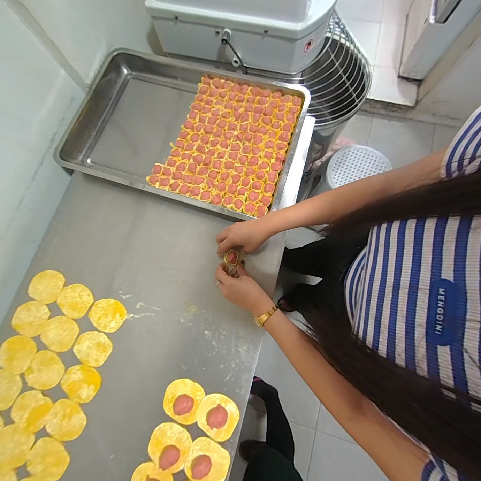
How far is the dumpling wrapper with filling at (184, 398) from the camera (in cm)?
45.3
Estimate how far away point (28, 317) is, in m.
0.510
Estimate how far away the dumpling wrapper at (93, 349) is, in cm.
48.6
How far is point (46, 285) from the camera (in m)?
0.524
